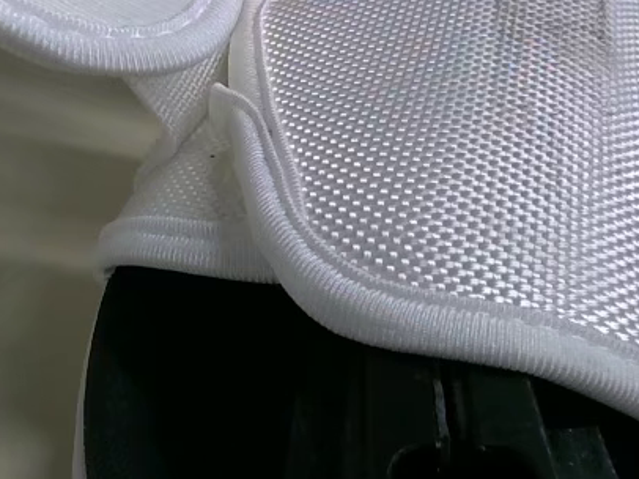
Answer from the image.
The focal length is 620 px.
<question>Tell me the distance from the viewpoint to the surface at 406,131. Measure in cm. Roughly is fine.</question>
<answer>8 cm</answer>
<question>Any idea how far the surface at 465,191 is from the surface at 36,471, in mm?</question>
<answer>79 mm</answer>
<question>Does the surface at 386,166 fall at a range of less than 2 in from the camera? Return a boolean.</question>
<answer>False</answer>
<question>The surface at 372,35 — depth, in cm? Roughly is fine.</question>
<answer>10 cm</answer>
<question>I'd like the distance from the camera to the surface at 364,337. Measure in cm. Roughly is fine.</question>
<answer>6 cm</answer>
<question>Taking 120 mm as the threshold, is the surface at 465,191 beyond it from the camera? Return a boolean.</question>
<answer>False</answer>
